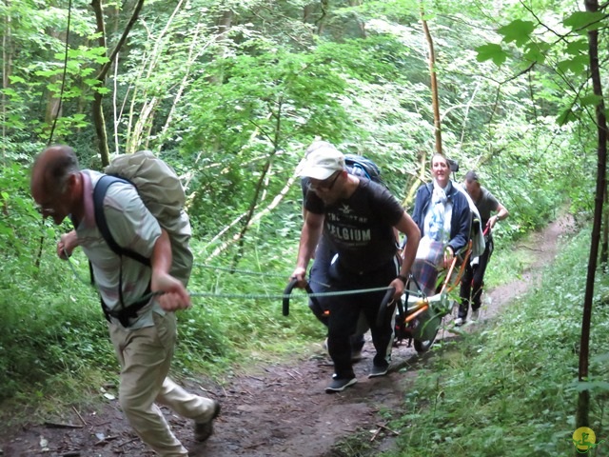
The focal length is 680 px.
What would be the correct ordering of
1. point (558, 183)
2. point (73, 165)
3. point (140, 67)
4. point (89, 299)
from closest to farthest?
point (73, 165) < point (89, 299) < point (558, 183) < point (140, 67)

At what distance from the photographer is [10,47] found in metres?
12.0

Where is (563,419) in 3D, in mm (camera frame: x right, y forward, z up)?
(1529, 3994, -1125)

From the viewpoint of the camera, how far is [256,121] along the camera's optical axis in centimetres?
847

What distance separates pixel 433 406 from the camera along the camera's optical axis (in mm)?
4953

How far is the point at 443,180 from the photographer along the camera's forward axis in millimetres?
7641

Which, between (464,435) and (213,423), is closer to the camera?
(464,435)

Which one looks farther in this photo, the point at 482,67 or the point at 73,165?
the point at 482,67

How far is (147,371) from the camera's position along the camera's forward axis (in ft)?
12.2

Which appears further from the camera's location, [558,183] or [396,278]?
[558,183]

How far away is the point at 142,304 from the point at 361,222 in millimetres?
2298

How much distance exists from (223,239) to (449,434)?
5954 mm

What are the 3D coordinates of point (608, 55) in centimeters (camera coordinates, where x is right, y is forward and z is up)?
(190, 423, 108)

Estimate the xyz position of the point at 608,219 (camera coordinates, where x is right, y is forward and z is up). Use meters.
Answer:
(3.97, 8.84, 0.12)

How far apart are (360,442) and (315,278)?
1822 mm

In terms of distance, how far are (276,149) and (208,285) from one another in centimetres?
191

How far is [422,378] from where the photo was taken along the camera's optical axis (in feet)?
19.0

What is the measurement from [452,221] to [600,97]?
4.53 metres

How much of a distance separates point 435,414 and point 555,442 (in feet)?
3.87

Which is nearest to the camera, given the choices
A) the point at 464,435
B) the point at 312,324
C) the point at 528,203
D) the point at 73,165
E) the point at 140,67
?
the point at 73,165

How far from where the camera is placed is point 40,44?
37.5 feet

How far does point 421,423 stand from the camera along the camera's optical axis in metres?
4.72

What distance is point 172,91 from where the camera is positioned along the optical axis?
544 inches
